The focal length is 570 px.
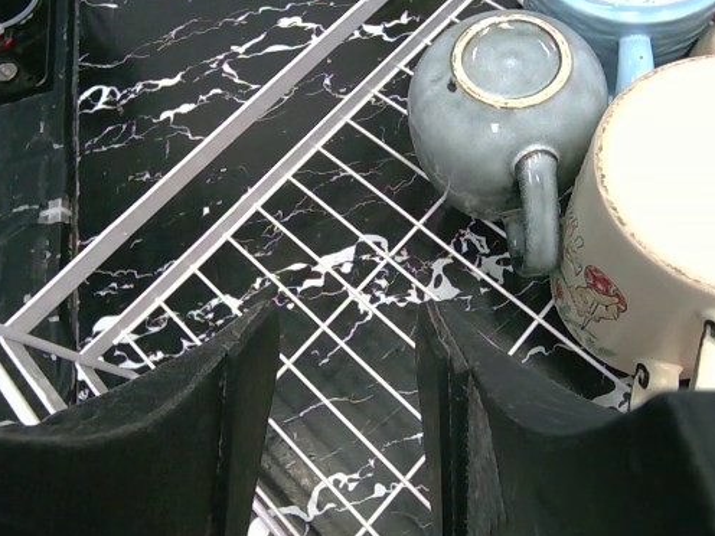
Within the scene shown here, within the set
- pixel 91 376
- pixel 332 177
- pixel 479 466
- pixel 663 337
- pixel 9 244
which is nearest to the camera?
pixel 479 466

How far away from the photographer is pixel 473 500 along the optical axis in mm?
87

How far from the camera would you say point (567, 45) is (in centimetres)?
24.4

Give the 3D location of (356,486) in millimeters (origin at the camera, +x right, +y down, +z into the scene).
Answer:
(0, 121, 318)

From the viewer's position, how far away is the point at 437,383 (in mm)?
119

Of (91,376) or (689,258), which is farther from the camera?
(91,376)

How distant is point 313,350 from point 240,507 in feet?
0.768

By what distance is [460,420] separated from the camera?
0.316 feet

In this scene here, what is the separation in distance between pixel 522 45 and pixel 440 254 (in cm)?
14.6

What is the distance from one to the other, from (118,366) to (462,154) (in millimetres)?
258

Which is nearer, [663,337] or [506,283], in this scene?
[663,337]

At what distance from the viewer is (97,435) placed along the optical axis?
0.206 feet

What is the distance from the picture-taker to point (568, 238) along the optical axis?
23.7 cm

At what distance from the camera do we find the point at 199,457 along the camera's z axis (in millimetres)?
90

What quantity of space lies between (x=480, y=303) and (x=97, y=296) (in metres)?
0.257

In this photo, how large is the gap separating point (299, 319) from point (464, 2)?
9.49 inches

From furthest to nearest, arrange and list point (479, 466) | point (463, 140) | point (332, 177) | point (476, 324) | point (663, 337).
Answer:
1. point (332, 177)
2. point (476, 324)
3. point (463, 140)
4. point (663, 337)
5. point (479, 466)

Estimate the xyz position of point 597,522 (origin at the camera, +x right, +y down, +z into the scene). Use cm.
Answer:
(2.1, 2.2, 4.9)

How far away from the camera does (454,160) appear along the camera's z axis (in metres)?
0.257

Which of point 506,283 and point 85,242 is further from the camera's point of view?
point 85,242

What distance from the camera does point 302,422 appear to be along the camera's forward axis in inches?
13.23

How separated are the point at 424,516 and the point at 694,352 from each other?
0.539 ft

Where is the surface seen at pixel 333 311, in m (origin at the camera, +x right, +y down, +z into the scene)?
(-0.015, 0.027, 0.358)
